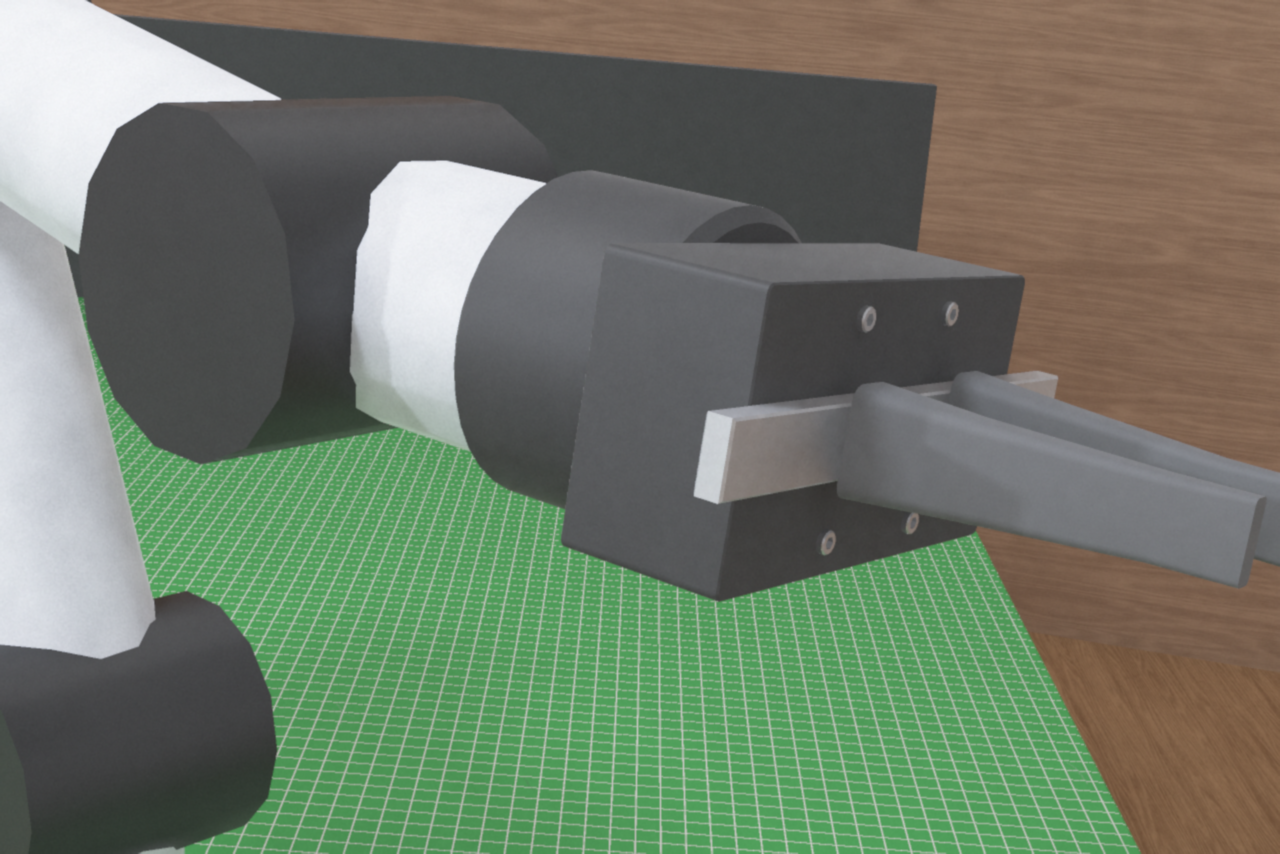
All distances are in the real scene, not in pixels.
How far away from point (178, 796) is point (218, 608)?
64 mm

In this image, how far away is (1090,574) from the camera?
310.5 cm

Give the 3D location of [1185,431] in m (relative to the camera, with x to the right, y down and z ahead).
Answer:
(0.843, 0.007, 3.016)

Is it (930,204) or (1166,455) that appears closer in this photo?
(1166,455)

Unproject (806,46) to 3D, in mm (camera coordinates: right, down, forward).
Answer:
(257, -588, 3019)

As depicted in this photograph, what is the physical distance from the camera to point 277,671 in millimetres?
1013

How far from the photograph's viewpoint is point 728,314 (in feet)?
1.126

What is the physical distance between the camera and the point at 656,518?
0.356 m

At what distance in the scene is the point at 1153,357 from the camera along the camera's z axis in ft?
9.847

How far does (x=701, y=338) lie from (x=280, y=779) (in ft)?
1.970

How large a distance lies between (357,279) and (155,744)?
22.6cm

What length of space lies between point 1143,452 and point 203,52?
151.8cm

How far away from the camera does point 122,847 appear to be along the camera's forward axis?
0.591m

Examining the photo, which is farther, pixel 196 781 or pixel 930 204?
pixel 930 204

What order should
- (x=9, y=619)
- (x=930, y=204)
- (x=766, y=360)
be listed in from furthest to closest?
1. (x=930, y=204)
2. (x=9, y=619)
3. (x=766, y=360)

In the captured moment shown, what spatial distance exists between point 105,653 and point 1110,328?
2579mm

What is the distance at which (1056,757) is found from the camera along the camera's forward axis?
38.99 inches

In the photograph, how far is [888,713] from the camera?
1027mm

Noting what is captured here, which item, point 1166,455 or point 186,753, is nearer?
point 1166,455

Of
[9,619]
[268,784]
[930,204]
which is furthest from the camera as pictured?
[930,204]

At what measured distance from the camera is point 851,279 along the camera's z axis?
1.188 feet

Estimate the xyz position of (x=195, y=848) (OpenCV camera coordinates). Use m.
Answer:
(-0.188, 0.178, 0.824)

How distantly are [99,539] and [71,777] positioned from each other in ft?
0.247
